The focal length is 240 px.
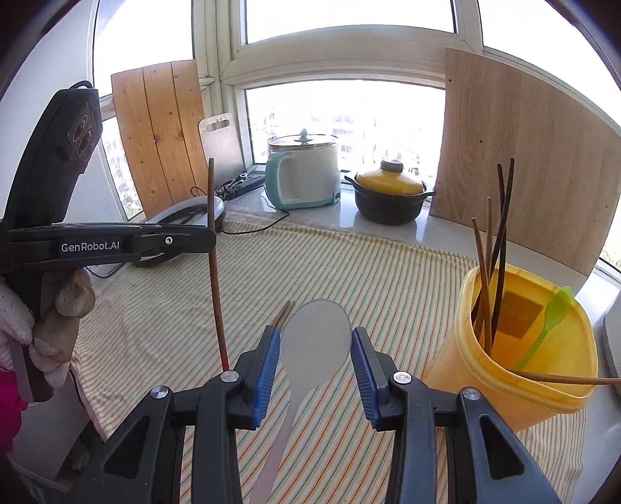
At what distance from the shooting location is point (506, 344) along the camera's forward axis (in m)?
0.180

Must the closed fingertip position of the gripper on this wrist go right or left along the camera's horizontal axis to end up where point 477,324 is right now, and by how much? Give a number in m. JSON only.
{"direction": "right", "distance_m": 0.136}

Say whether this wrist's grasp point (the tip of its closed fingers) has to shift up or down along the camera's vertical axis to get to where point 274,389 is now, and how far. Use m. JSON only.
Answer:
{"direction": "down", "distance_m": 0.093}

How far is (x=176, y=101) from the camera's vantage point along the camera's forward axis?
448 millimetres

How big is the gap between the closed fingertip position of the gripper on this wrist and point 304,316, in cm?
1.2

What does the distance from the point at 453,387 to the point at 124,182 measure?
0.726 metres

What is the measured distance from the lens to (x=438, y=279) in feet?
1.121

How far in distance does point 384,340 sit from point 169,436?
259 millimetres

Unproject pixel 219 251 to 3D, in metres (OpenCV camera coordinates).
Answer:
(-0.174, -0.033, 0.423)

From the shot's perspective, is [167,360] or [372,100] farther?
[372,100]

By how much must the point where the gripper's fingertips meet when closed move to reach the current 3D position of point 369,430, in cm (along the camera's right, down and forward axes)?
(5.5, 12.2, 6.2)

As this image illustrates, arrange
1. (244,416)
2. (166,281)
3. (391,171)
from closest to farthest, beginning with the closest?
(244,416), (166,281), (391,171)

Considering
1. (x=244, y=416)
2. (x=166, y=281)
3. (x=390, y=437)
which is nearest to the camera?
(x=244, y=416)

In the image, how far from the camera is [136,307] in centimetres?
31.5

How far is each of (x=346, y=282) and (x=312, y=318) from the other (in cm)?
22.6

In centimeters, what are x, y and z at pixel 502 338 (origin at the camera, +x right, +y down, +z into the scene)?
(19.8, 7.2, 18.2)

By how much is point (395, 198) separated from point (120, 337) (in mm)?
533

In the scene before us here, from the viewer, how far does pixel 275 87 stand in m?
0.569

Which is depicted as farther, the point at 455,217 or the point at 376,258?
the point at 455,217

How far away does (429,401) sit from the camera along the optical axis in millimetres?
64

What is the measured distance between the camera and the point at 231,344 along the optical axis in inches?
10.80

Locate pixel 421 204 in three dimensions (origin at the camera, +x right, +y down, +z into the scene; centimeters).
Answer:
(22.4, -13.3, 44.3)

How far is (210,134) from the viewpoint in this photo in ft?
1.939

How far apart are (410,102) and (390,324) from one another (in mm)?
536

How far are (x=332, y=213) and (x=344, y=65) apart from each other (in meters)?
0.382

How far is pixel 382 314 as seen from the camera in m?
0.301
